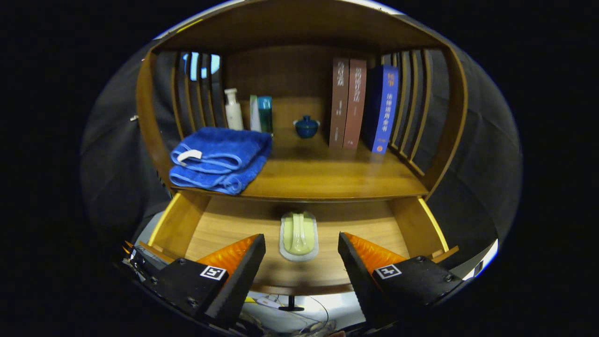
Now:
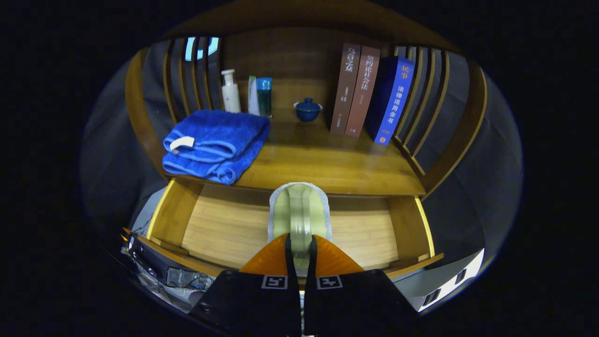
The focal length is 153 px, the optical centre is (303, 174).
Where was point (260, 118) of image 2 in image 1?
[263, 135]
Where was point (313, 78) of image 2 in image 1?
[309, 96]
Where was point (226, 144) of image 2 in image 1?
[232, 156]
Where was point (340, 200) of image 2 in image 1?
[344, 208]
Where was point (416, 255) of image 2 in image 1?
[430, 252]
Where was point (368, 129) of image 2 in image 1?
[365, 140]
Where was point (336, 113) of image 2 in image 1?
[333, 127]
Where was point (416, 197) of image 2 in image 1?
[419, 198]
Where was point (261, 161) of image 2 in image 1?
[265, 175]
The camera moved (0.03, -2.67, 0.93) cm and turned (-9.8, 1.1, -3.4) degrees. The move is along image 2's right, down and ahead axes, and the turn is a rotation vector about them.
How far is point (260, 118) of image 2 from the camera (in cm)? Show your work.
In image 1: (263, 135)
Lens distortion: too large to triangulate
Estimated depth: about 28.3 cm
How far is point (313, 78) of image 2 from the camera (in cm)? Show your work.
In image 1: (309, 96)
Lens distortion: too large to triangulate
Estimated depth: about 37.1 cm
